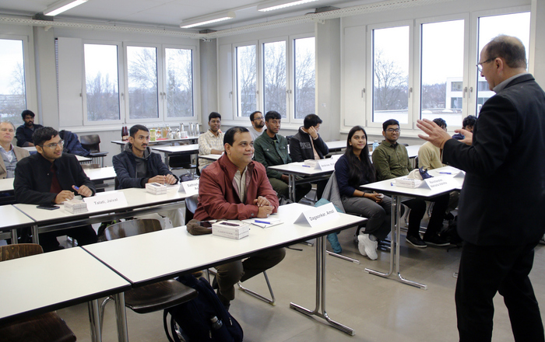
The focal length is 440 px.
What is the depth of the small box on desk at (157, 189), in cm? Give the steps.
Edge pixels: (145, 188), (167, 188)
True size ~ 17.3 cm
Size in the image = 167 - 145 = 22 px
Depth = focal length * true size / size in the image = 440 * 17.3 / 22 = 346.0 cm
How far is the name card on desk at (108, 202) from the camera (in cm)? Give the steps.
Edge pixels: (86, 204), (125, 197)
True size ~ 28.1 cm
Size in the image = sqrt((125 - 86)**2 + (204 - 197)**2) = 40 px
Depth = focal length * true size / size in the image = 440 * 28.1 / 40 = 309.1 cm
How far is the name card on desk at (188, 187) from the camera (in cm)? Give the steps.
Edge pixels: (179, 187), (198, 187)
True size ~ 16.1 cm
Size in the image = 198 - 179 = 19 px
Depth = focal length * true size / size in the image = 440 * 16.1 / 19 = 372.8 cm
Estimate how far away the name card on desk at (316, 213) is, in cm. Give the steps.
Edge pixels: (294, 223), (336, 209)
True size ~ 26.5 cm
Size in the image = sqrt((336 - 294)**2 + (223 - 209)**2) = 44 px
Depth = focal length * true size / size in the image = 440 * 26.5 / 44 = 265.0 cm
